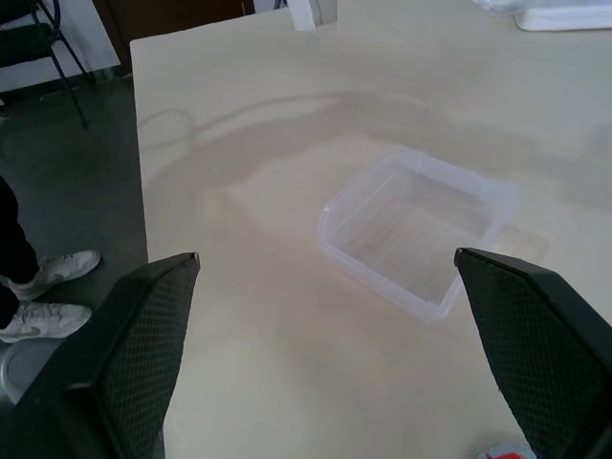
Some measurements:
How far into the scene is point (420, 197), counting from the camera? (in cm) 31.3
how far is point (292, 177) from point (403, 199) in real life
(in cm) 10.5
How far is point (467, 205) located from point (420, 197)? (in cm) 3.7
